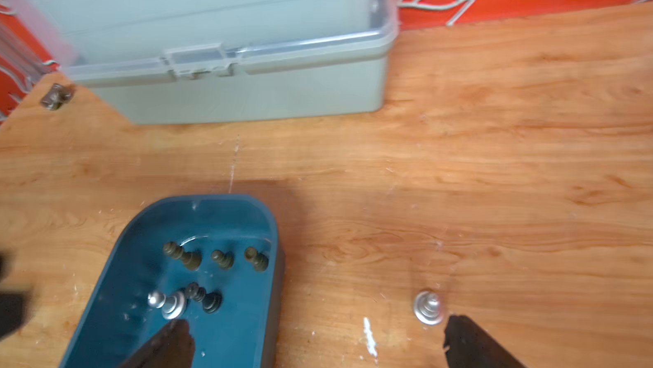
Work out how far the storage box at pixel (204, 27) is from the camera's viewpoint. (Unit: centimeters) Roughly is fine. 30 centimeters or so.
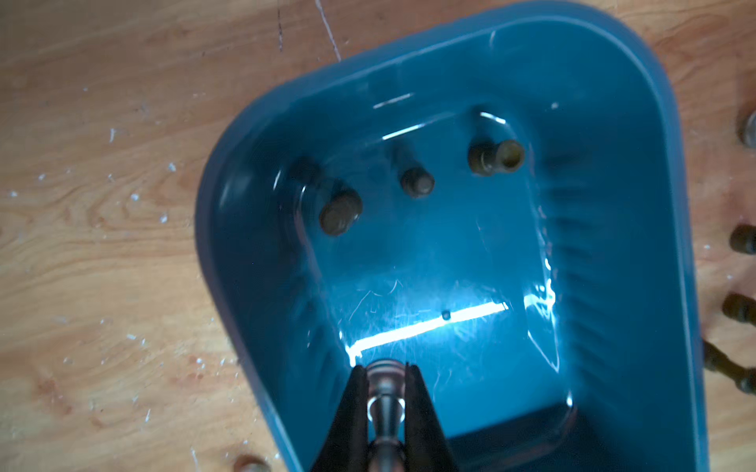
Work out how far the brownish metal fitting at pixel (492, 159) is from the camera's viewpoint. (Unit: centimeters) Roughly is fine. 12 centimeters or so.
